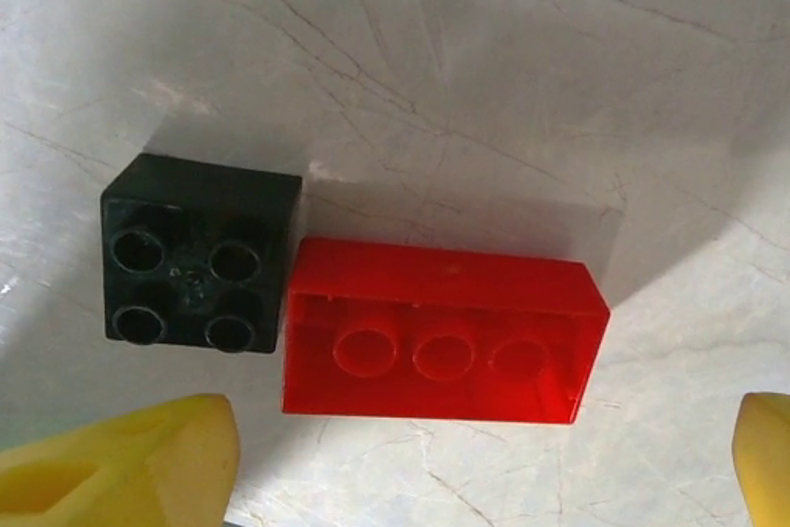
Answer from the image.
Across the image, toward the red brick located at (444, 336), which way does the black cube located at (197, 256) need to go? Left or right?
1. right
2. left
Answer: 1. right
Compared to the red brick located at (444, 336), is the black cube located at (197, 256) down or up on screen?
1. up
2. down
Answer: 1. up
